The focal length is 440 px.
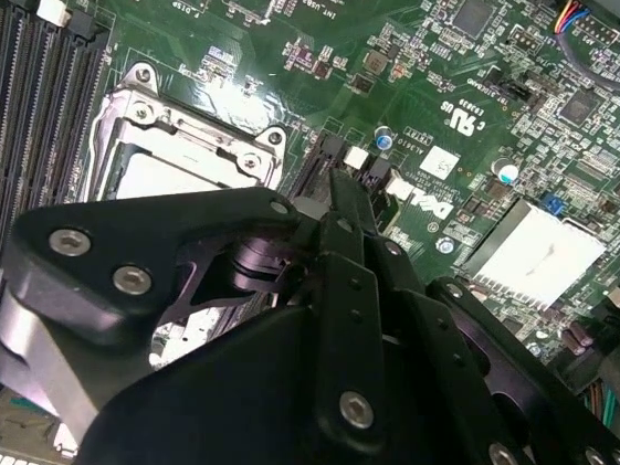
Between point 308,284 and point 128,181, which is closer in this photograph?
point 308,284

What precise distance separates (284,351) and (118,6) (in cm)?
14.2

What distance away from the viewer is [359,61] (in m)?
0.16

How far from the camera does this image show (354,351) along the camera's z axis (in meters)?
0.08

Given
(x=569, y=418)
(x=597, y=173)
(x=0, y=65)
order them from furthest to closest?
1. (x=597, y=173)
2. (x=0, y=65)
3. (x=569, y=418)

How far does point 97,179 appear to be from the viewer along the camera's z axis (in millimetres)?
185

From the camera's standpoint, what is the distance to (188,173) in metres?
0.18

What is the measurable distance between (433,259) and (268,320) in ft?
0.47

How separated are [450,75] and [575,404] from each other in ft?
0.39

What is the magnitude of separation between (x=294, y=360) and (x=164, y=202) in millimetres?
44

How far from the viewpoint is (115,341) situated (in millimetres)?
68

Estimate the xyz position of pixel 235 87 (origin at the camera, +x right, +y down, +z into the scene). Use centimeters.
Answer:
(-2.9, -5.6, 16.8)

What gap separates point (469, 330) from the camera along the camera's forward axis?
11.3 centimetres

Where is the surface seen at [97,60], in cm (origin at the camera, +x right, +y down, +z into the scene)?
(-8.0, -6.5, 16.1)

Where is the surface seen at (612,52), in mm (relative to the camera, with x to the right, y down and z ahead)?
(114, -68, 160)

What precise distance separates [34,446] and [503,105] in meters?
0.29

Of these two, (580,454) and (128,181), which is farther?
(128,181)

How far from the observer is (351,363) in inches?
2.86

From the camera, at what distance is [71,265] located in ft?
0.22

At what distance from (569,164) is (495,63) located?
0.06 meters

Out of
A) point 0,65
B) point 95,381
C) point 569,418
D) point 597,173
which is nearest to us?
point 95,381

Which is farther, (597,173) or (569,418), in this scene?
(597,173)

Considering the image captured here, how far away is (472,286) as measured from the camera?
217 mm
